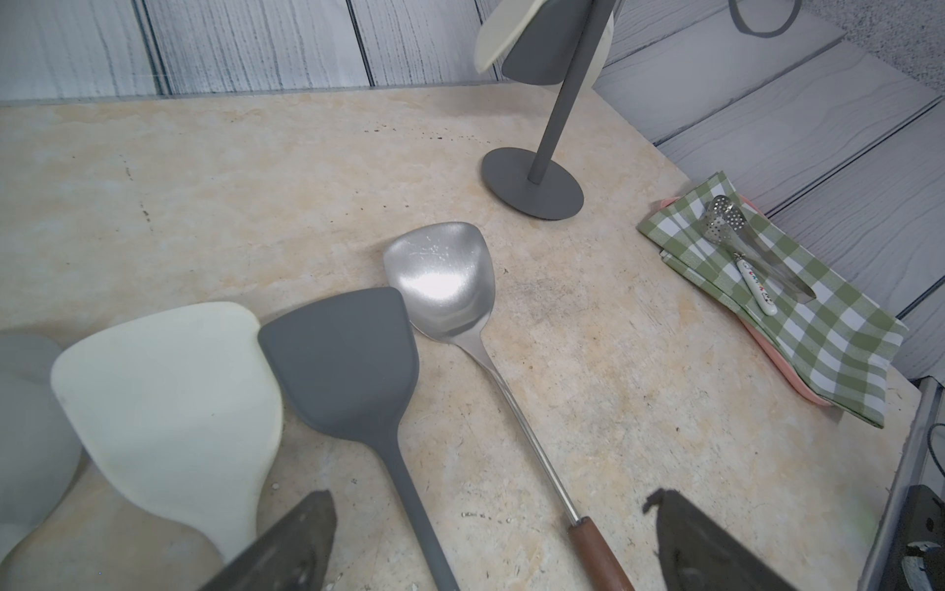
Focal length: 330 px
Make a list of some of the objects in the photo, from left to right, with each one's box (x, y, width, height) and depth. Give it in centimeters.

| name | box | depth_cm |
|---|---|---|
| white spatula | [52, 302, 230, 260] | 17.9 |
| dark gray spatula | [258, 287, 201, 304] | 21.9 |
| green checkered cloth | [638, 172, 269, 255] | 42.3 |
| pink tray | [659, 197, 174, 209] | 37.0 |
| metal tongs | [695, 195, 122, 109] | 44.3 |
| metal spatula | [696, 197, 82, 119] | 44.8 |

